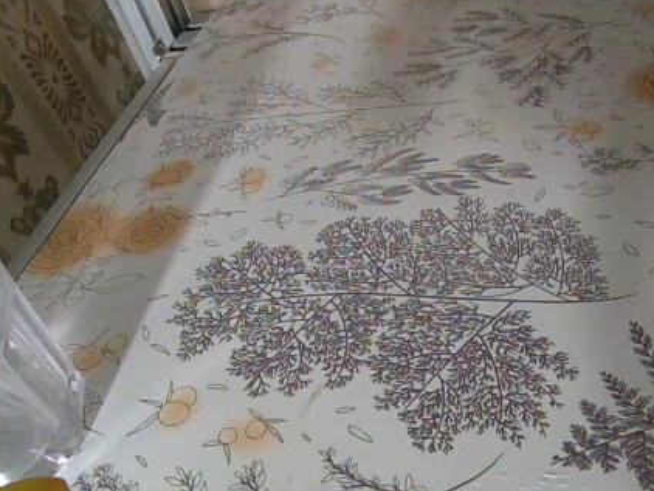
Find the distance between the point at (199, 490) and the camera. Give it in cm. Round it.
Around 18 cm
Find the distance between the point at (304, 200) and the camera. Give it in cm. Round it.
Around 26 cm
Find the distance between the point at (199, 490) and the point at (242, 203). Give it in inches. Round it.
Around 5 in
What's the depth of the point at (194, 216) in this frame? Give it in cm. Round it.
Around 27 cm
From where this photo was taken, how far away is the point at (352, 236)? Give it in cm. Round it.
Around 24 cm
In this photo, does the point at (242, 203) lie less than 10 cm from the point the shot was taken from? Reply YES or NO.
NO
